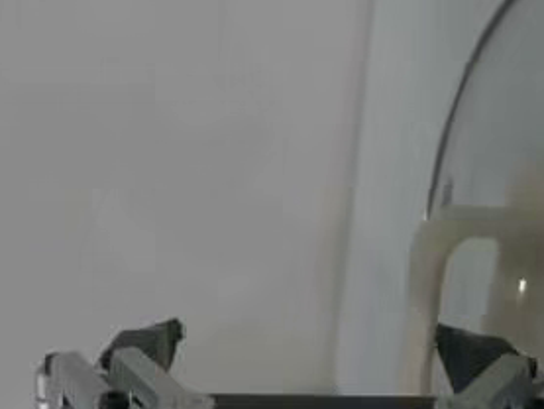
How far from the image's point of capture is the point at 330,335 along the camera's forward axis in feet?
1.876

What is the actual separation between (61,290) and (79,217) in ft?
0.217

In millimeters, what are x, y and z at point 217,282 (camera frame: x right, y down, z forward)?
(-46, 64, 546)

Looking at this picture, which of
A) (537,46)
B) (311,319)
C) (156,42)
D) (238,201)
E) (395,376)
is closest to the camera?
(537,46)

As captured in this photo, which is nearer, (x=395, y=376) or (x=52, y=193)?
(x=395, y=376)

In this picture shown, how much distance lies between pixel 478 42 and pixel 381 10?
6.08 inches

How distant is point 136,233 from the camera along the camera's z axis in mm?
524

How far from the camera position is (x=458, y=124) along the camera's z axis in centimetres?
32.6

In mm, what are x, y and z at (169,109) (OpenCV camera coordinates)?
(-78, -73, 491)

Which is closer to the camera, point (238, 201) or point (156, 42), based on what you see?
point (156, 42)

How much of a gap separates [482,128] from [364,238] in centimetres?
19.8

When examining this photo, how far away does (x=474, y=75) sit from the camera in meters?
0.311

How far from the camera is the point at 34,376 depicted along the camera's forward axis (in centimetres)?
56.2

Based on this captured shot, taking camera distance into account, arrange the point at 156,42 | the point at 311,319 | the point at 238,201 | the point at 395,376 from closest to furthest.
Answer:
1. the point at 395,376
2. the point at 156,42
3. the point at 238,201
4. the point at 311,319

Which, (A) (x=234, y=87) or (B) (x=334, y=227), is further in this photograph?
(B) (x=334, y=227)

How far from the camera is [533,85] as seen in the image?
0.260 metres

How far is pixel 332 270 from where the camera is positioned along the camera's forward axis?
0.549m

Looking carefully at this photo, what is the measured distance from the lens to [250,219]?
52.8 centimetres

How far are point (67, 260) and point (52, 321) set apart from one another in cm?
5.8

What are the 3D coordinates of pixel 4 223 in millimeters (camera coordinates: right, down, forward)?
(-210, 14, 511)

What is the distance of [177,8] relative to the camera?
46.6 centimetres

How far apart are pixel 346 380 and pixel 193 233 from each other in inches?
6.76

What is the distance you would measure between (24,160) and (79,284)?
111 millimetres
